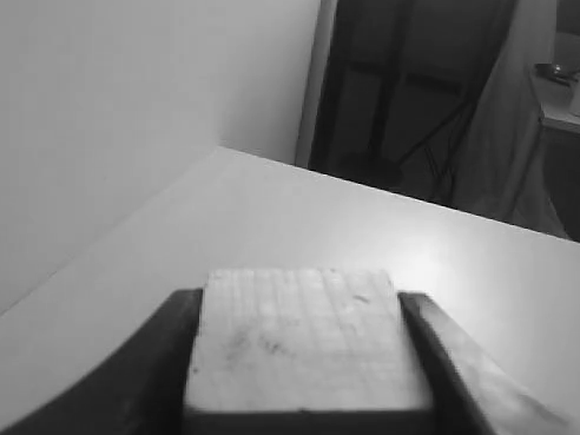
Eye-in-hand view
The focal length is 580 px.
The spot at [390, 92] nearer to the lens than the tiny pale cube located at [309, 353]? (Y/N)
N.
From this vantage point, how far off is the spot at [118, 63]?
64 centimeters.
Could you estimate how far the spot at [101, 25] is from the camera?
59 centimeters.
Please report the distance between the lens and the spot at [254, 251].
74 centimeters.
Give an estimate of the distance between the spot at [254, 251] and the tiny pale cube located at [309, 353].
65 centimeters.
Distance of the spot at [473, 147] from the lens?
248 centimeters.
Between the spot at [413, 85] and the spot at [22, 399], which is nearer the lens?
The spot at [22, 399].
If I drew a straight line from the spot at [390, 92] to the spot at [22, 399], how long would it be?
236 centimeters.
